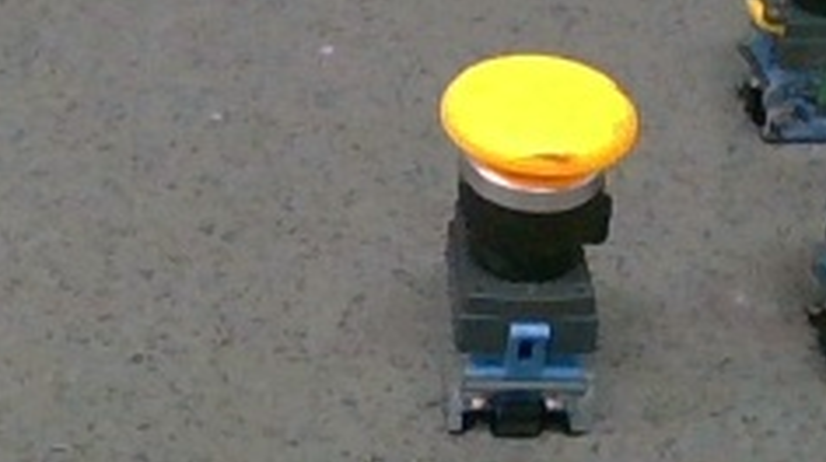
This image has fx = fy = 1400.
Set the gripper width for the yellow cap @ x=540, y=120: how wide is it? ~0.037 m.
Estimate the distance from the camera to the yellow cap @ x=540, y=120. ~0.272 m.
